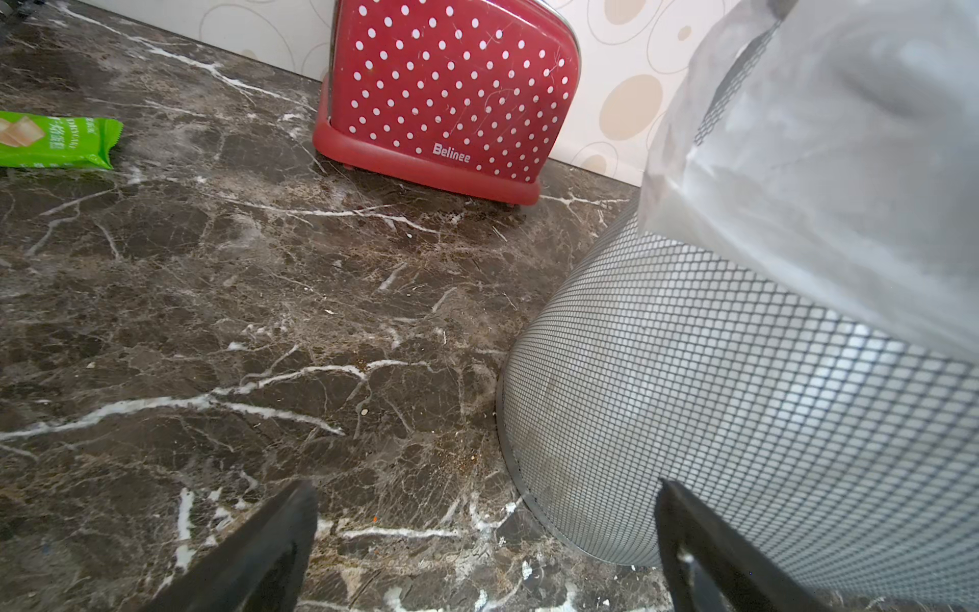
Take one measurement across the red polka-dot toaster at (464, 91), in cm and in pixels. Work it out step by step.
Physical size ≈ 24.0 cm
Edges: (331, 67), (567, 110)
Size in pixels = √((567 − 331)² + (110 − 67)²) = 240 px
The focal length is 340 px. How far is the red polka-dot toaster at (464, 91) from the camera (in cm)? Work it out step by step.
Depth = focal length × physical size / size in pixels = 340 × 24.0 / 240 = 34.0 cm
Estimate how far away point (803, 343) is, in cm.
11.9
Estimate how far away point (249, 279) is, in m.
0.281
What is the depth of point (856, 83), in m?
0.079
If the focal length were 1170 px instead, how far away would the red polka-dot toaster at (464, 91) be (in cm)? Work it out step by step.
Depth = focal length × physical size / size in pixels = 1170 × 24.0 / 240 = 117.0 cm
